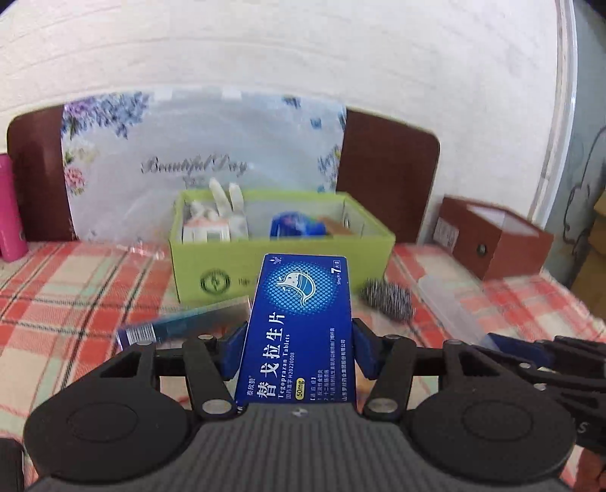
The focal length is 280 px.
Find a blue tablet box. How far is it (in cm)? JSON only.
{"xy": [297, 357], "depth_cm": 12.2}
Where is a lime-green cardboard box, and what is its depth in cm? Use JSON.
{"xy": [211, 272], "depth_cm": 30.2}
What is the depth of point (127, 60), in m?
0.30
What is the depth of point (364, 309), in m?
0.36
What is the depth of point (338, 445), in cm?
4.8
